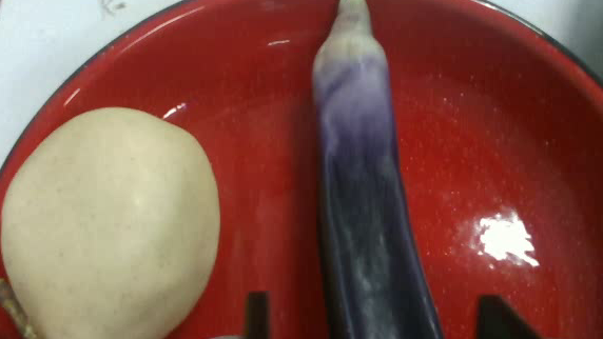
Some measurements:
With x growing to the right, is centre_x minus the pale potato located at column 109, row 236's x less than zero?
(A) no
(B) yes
(A) no
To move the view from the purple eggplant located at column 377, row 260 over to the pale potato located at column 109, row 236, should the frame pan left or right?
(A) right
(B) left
(B) left
